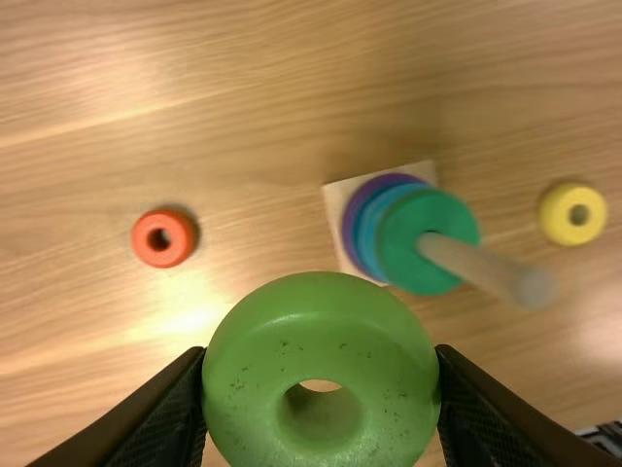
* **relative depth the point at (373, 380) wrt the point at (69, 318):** -21.8 centimetres.
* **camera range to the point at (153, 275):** 29.2 centimetres.
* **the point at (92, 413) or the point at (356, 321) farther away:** The point at (92, 413).
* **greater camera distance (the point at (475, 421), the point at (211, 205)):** The point at (211, 205).
